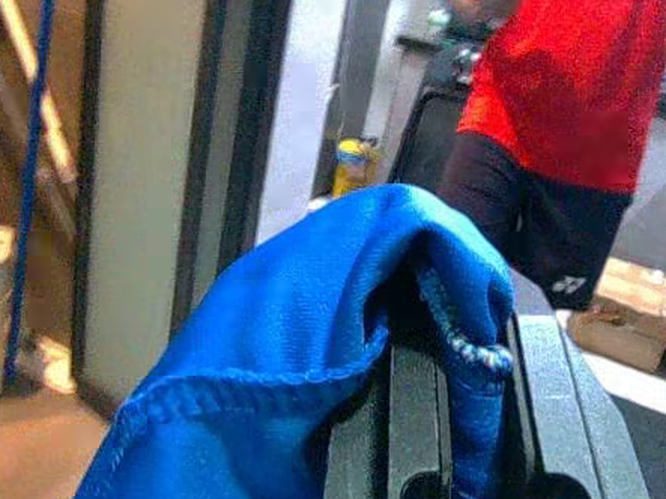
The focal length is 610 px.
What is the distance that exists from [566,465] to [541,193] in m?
1.06

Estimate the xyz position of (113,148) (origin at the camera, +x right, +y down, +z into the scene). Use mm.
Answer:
(-377, -176, 1072)

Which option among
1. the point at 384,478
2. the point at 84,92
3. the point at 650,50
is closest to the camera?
the point at 384,478

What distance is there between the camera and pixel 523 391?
73mm

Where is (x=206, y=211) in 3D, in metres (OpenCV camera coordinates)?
(-0.211, -0.065, 1.046)

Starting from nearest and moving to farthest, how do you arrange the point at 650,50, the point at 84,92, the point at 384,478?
the point at 384,478 < the point at 650,50 < the point at 84,92

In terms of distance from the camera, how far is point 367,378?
0.249 ft

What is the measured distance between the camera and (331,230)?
0.275ft

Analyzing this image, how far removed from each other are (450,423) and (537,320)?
2.0 centimetres

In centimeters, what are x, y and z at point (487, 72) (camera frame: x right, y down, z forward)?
(28.2, -32.0, 106.0)

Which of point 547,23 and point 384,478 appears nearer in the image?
point 384,478

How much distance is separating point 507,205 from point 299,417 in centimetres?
105.7

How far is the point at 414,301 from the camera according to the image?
8.1cm

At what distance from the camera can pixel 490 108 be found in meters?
1.06

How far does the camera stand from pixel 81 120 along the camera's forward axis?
1092mm

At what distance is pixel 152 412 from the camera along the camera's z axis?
0.258 feet

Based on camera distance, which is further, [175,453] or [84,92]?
[84,92]

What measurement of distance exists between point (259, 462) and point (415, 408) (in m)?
0.02

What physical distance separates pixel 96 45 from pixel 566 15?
30.94 inches

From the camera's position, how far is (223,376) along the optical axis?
0.08 metres

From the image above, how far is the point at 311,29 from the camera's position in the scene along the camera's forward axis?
106.7 centimetres

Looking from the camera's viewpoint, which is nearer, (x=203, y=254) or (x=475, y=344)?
(x=475, y=344)
